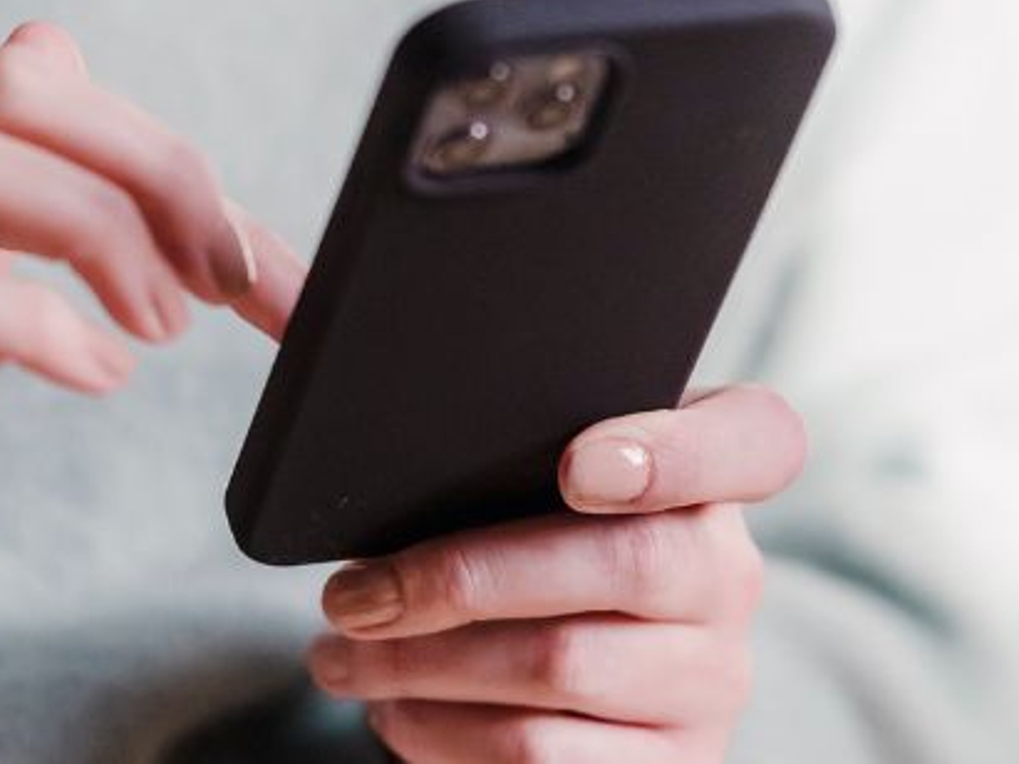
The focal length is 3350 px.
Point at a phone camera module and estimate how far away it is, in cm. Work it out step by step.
Position in the image: (511, 112)
Edge pixels: (415, 155), (606, 78)
Span in the image = √((606 − 415)² + (155 − 78)²) = 206 px
True span ≈ 3.7 cm
Depth = focal length × true span ÷ span in the image = 3350 × 3.7 ÷ 206 = 60.2 cm
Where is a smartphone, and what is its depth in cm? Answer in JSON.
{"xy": [519, 251], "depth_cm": 63.8}
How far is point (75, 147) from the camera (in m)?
0.619
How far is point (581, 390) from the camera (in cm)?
68.8
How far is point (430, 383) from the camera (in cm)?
66.5
